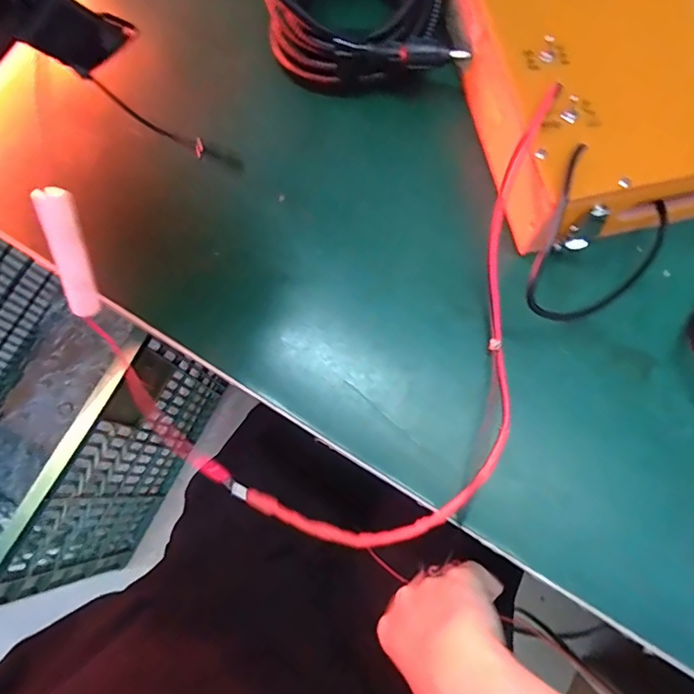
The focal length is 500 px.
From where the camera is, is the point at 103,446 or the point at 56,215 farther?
the point at 103,446

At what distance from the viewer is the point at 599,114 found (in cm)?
26.2

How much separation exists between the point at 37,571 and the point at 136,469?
0.200 m

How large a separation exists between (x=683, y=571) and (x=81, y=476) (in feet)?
2.338

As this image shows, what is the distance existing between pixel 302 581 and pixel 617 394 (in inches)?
11.16

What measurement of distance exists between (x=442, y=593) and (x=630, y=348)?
0.177 meters

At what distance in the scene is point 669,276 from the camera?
29.5 centimetres

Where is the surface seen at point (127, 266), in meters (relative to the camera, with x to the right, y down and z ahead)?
(-0.192, -0.070, 0.439)

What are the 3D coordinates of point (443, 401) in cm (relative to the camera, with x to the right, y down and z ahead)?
(5.6, 3.2, 28.5)

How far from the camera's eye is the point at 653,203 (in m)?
0.281

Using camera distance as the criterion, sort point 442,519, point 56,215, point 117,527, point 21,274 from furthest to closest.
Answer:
1. point 21,274
2. point 117,527
3. point 442,519
4. point 56,215

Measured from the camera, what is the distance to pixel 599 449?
29.1cm

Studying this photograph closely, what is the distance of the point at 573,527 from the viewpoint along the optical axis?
297mm

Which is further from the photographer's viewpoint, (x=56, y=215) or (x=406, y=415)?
(x=406, y=415)

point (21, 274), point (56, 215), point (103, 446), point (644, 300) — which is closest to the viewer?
point (56, 215)

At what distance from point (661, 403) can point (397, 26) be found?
0.935ft

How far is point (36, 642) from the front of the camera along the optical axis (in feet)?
1.069

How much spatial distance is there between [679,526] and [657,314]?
120mm

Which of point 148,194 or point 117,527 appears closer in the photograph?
point 148,194

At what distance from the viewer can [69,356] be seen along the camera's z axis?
1.110 m

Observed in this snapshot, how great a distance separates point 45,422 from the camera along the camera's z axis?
105.8 centimetres

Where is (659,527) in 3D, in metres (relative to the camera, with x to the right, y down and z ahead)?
(0.177, 0.102, 0.276)

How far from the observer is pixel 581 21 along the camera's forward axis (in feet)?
0.929
